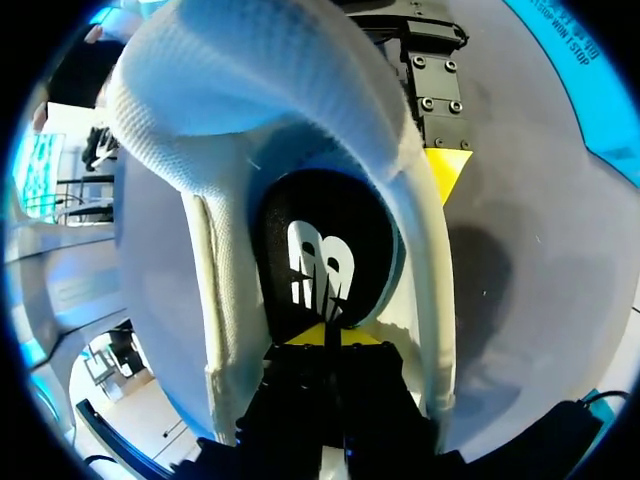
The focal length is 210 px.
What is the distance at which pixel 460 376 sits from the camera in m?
0.125

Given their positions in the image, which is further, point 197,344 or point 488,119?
point 197,344

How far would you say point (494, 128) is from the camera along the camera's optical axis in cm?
9.6

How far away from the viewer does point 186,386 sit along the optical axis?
211 mm

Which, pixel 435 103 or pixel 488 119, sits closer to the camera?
pixel 435 103

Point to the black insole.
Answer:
(320, 251)

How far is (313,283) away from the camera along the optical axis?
105 mm

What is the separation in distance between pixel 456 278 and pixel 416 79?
4.50 inches

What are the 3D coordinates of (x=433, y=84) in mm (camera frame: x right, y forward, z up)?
(40, 59, 65)

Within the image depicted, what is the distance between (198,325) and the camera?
0.568ft

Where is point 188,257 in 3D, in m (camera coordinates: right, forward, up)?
(-0.135, 0.163, -0.011)

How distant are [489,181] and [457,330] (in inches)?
4.08

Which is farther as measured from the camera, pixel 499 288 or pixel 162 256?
pixel 162 256

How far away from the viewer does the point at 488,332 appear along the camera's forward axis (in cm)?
11.6

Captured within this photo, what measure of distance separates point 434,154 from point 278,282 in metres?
0.090

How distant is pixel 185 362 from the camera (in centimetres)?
19.5

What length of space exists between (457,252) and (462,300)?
1.32 inches

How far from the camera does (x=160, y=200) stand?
0.165 metres
